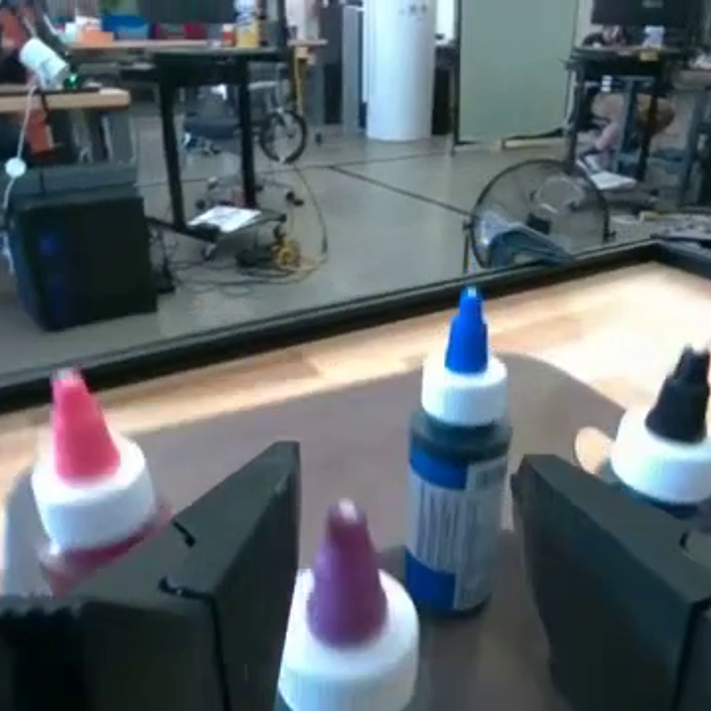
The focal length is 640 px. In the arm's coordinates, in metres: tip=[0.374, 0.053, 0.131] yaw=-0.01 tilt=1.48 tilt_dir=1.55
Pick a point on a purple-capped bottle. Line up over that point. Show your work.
Purple-capped bottle: pixel (346, 593)
Spot straight below the gripper: below the image
Error right in the image: about -0.007 m
Error up in the image: about 0.020 m
Image right, in the arm's axes = (cos(yaw), sin(yaw)) = (cos(-0.01), sin(-0.01)) = (1.000, -0.010)
Image up, in the arm's axes = (-sin(yaw), cos(yaw)) = (0.010, 1.000)
Move = error right * image right + error up * image up = -0.007 * (1.000, -0.010) + 0.020 * (0.010, 1.000) = (-0.007, 0.020) m
Goal = tip + move = (0.374, 0.053) + (-0.007, 0.020) = (0.367, 0.073) m
Distance to move = sqrt((-0.007)^2 + 0.020^2) = 0.021 m
Lined up already (within 0.02 m)? 0.021 >= 0.02, so no
